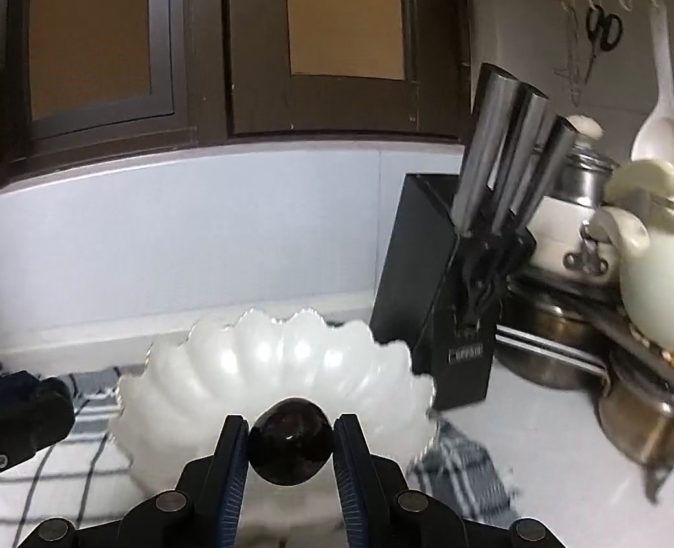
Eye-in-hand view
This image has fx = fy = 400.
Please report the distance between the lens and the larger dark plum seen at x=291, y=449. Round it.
11 cm
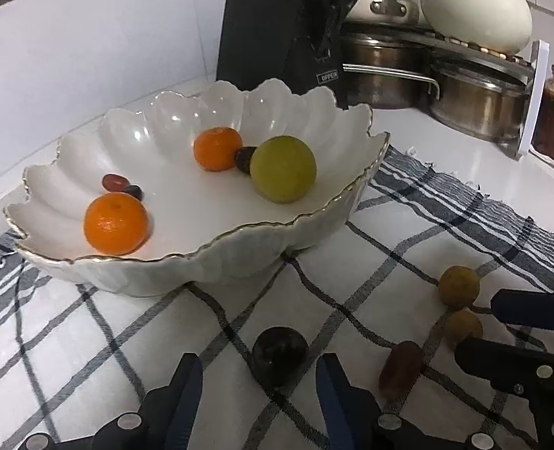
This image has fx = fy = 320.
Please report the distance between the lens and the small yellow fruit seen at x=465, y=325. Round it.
14 cm
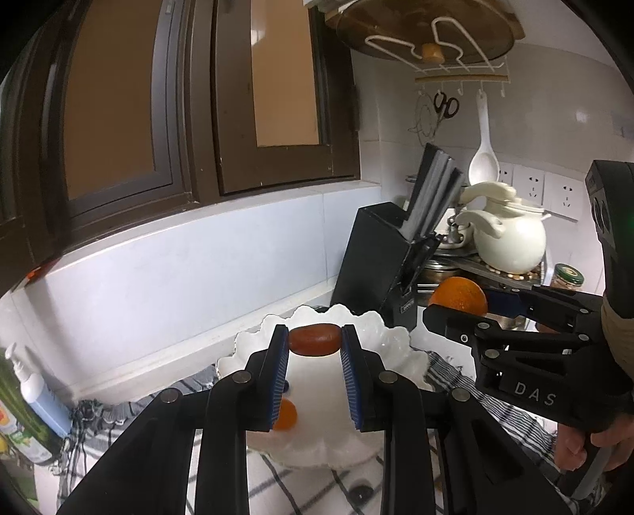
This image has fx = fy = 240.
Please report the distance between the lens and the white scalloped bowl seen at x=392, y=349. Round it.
34 cm
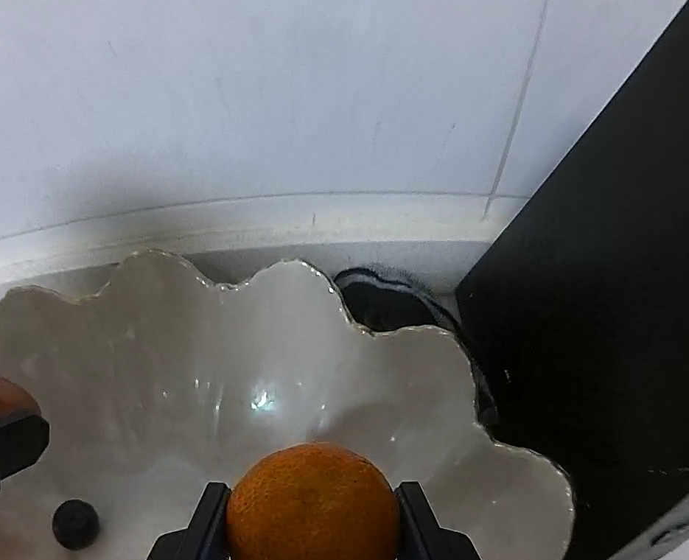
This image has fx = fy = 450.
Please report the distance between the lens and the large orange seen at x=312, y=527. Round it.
9 cm
